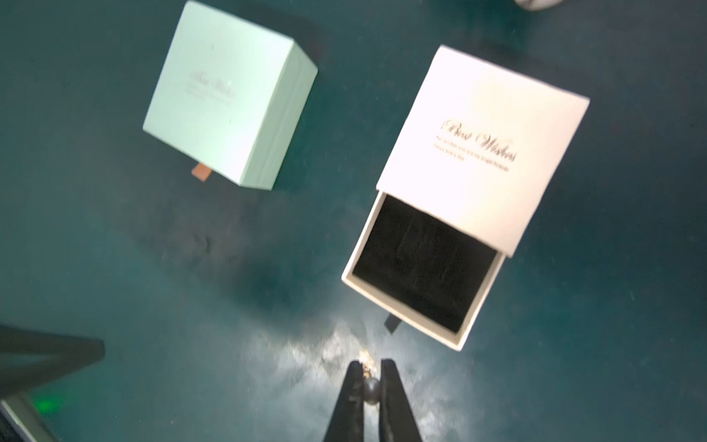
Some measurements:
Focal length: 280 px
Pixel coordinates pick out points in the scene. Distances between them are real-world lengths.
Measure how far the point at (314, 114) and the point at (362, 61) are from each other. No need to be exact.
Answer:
approx. 5 cm
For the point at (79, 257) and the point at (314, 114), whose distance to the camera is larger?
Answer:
the point at (79, 257)
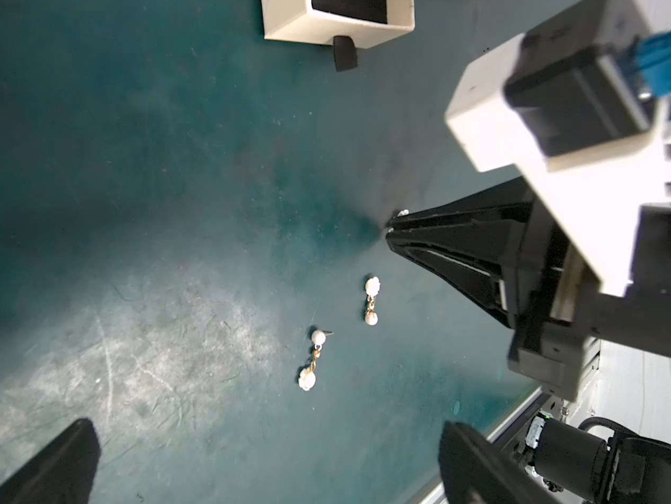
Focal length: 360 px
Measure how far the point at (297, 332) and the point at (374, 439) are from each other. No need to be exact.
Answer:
approx. 12 cm
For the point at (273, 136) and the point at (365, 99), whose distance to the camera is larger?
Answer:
the point at (365, 99)
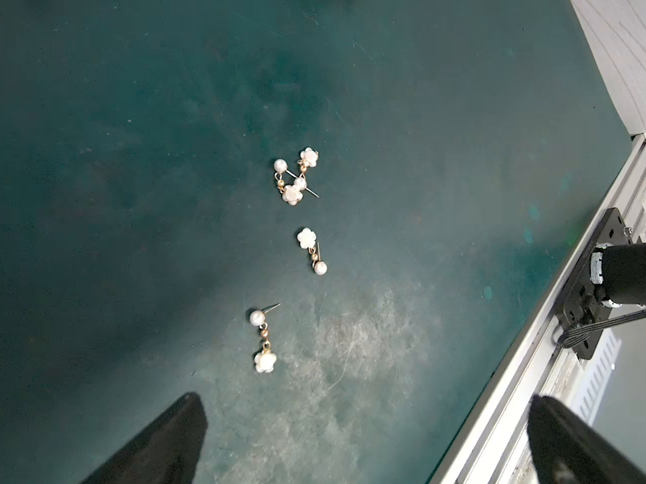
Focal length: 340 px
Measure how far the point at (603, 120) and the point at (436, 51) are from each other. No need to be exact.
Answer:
approx. 34 cm
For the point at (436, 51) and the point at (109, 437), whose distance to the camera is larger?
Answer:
the point at (436, 51)
